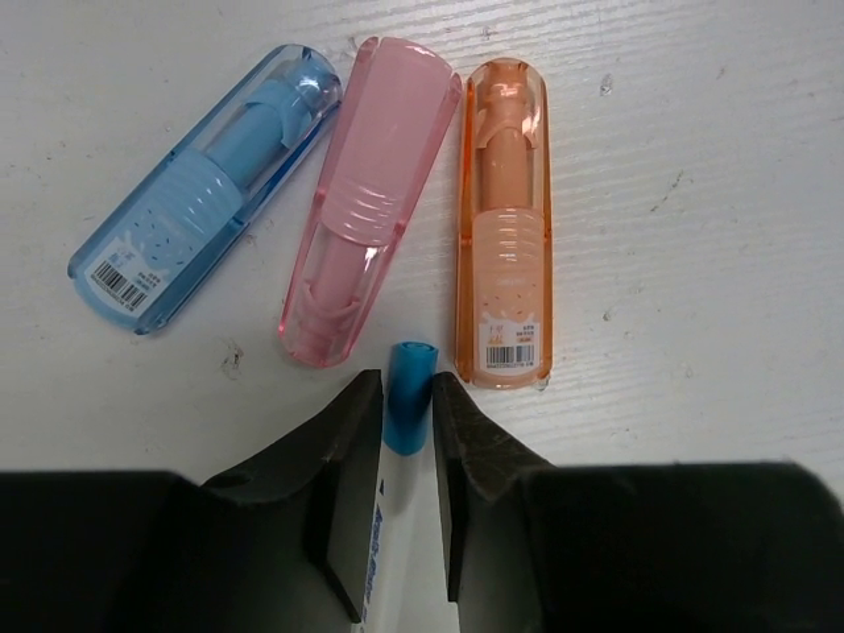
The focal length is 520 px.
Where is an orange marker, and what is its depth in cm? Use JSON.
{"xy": [505, 346], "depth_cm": 13.9}
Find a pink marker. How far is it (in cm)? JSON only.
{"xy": [402, 92], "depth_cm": 12.5}
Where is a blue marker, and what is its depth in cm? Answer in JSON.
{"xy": [148, 257], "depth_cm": 12.7}
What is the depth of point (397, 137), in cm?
12.6
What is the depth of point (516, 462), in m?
0.081
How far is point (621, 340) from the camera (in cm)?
15.5
